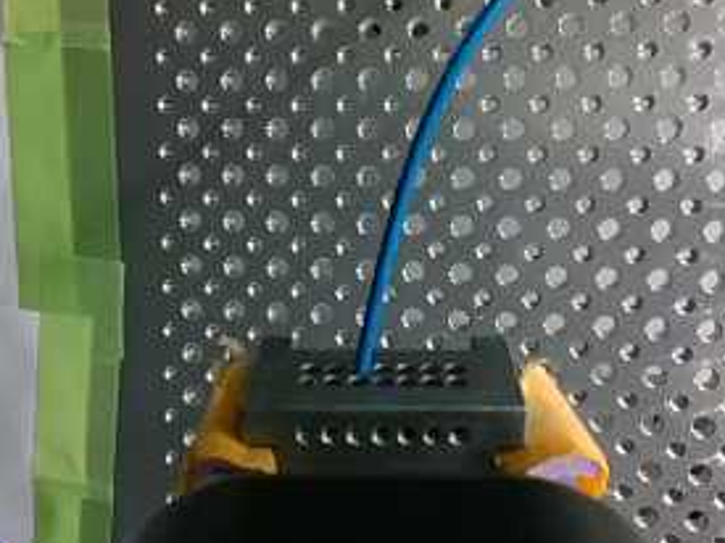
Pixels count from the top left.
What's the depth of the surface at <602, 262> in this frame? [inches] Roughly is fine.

The camera is 13 in from the surface at <602, 262>.

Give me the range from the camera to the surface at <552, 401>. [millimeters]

Roughly 130 mm from the viewpoint.

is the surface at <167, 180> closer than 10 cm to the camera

no

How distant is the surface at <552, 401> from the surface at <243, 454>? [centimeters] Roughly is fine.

approx 5 cm

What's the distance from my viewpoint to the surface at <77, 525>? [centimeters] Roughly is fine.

Looks like 38 cm.

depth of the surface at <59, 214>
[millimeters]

Its depth is about 363 mm.

